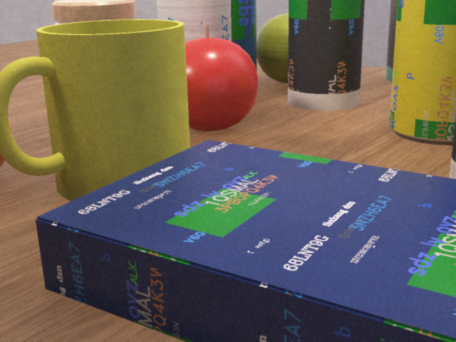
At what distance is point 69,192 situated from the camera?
0.342 meters

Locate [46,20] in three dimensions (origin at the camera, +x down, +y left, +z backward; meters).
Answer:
(-0.801, 0.963, -3.151)

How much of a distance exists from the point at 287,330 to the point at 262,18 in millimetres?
3188

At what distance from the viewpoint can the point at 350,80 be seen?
0.531 m

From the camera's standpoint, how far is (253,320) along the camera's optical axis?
193mm

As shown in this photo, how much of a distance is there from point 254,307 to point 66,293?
0.091 meters

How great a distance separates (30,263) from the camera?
10.71 inches

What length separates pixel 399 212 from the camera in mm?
235

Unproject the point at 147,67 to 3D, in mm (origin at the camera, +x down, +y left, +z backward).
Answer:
(-55, 43, -316)

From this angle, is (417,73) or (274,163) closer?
(274,163)

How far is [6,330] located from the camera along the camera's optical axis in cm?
22.3

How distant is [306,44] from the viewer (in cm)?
52.0

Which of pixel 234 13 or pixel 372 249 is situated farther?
pixel 234 13

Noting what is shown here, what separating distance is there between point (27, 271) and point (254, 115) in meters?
0.298

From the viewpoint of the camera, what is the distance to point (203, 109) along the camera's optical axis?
0.443 metres

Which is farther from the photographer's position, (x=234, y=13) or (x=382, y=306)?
(x=234, y=13)

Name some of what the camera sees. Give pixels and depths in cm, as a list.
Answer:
- mug [103, 100]: 31.4 cm

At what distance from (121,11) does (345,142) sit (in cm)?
19.0
